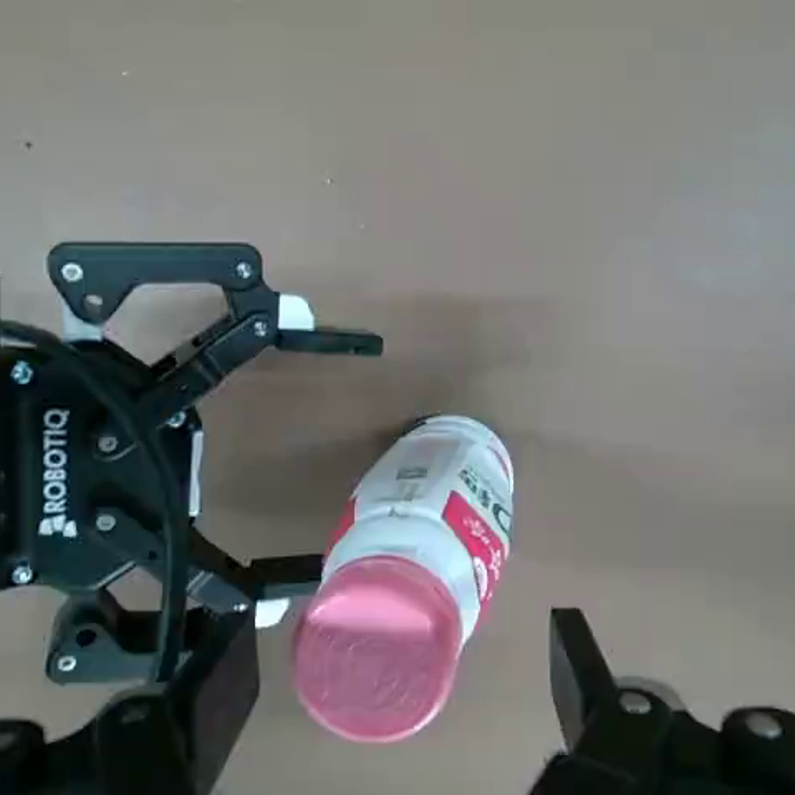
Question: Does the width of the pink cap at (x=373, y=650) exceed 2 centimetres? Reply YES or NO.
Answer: YES

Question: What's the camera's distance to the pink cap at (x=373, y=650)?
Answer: 146 millimetres, roughly.

